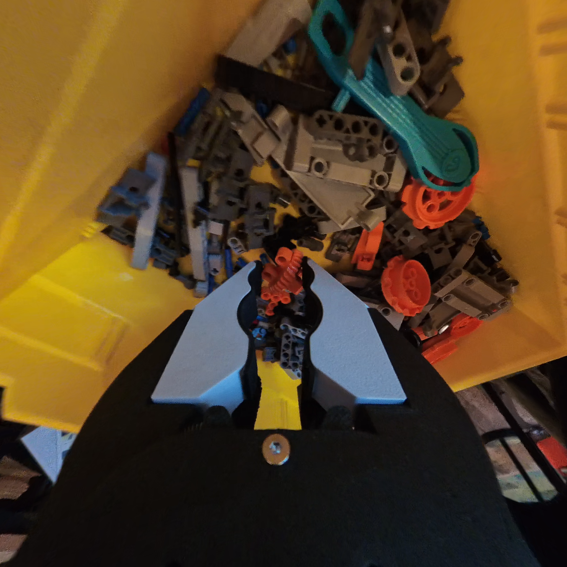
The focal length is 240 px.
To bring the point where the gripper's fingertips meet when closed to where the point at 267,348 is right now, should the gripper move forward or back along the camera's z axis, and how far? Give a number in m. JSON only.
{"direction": "forward", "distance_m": 0.037}

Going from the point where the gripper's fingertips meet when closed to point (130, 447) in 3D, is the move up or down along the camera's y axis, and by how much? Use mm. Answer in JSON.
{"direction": "down", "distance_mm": 52}

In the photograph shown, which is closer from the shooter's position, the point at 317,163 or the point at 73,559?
the point at 73,559

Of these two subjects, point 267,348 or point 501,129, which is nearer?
point 501,129

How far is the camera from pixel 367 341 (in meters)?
0.08

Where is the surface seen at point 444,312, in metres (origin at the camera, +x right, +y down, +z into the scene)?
(0.125, 0.022, 0.184)

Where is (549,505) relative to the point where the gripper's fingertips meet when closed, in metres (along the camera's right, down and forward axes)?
(0.292, 0.257, 0.108)

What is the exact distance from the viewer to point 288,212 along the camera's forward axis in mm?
146

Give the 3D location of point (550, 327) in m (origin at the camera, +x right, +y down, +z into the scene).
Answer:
(0.194, 0.032, 0.173)

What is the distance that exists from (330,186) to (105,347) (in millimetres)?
141

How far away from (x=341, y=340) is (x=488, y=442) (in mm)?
3250

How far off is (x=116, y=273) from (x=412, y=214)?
0.573ft

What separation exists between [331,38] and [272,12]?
0.083 feet

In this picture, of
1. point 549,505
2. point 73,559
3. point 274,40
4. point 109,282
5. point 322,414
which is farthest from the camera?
point 549,505

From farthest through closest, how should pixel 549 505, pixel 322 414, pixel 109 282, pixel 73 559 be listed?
pixel 549 505 > pixel 322 414 > pixel 109 282 > pixel 73 559

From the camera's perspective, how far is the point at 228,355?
0.248 ft

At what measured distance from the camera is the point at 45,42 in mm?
38

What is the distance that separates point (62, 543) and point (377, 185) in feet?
0.48

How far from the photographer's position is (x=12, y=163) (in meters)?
0.05

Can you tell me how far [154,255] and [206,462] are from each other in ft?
0.44

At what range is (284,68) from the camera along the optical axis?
0.335 ft

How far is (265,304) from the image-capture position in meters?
0.18

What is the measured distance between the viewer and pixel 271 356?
19.1cm

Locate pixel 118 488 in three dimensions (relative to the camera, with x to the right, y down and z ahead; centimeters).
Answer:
(-3.1, 3.9, 4.5)

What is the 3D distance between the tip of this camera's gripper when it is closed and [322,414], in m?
0.12

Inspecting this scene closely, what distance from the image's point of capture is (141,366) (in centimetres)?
7.2

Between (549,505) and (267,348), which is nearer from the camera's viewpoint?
(267,348)
